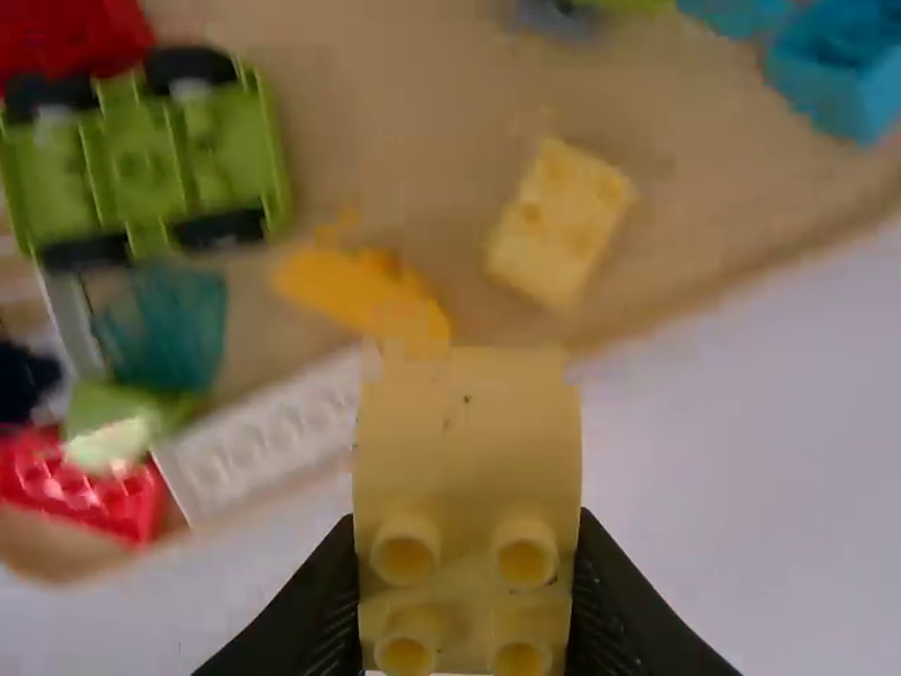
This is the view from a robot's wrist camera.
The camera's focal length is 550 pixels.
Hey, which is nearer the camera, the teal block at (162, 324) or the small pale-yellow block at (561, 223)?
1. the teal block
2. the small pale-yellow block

2.

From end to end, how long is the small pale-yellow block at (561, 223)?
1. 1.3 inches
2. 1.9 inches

2.

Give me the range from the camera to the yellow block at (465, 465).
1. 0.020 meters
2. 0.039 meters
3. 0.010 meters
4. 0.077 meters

4.

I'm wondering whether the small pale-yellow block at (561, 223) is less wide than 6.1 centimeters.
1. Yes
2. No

1.

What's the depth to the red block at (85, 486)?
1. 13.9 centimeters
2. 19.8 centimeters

2.

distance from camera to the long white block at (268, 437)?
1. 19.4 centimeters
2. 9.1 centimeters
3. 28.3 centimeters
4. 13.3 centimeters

1.

